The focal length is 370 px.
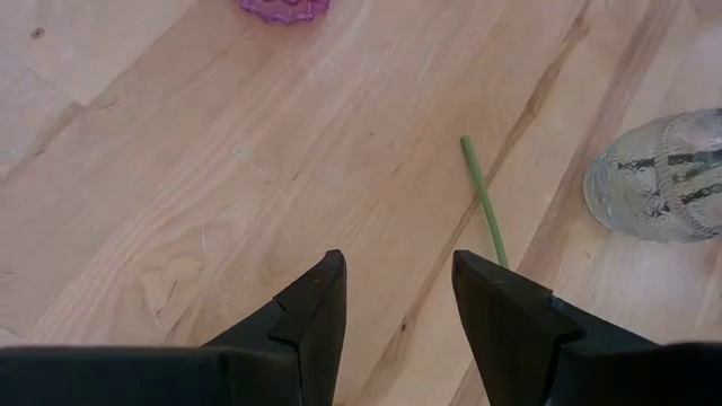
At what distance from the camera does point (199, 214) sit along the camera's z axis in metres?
0.176

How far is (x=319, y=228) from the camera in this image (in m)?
0.191

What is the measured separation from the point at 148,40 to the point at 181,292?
126 mm

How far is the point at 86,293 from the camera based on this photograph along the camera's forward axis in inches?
6.26

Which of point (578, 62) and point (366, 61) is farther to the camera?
point (578, 62)

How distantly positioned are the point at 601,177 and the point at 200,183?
23.7cm

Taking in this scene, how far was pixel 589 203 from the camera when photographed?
0.237m

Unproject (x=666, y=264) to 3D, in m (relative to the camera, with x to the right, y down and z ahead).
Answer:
(0.212, 0.040, 0.254)

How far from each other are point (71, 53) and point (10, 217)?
0.261ft

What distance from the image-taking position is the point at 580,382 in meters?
0.051

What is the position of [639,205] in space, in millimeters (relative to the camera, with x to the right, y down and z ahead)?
(159, -1, 210)

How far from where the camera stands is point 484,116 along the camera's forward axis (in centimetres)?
22.8

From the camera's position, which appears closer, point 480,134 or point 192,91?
point 192,91

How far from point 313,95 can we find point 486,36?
125mm

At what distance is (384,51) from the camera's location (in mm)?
215

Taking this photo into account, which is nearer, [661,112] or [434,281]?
[434,281]

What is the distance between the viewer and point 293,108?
0.196 metres
